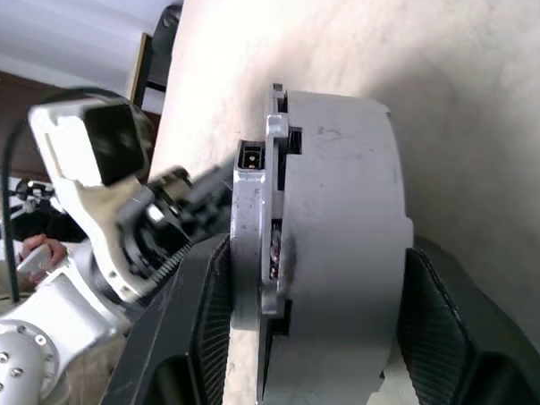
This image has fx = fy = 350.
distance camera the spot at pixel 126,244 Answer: About 16.6 centimetres from the camera.
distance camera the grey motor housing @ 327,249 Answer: About 7.2 centimetres from the camera.
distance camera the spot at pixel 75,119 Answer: About 16.3 centimetres from the camera.
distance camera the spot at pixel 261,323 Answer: About 7.5 centimetres from the camera.
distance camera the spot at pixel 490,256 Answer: About 9.1 centimetres from the camera.
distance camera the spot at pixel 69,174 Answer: About 17.0 centimetres from the camera.
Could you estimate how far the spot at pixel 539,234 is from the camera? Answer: Depth: 8.3 centimetres.
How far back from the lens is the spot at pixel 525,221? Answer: The depth is 8.6 centimetres.
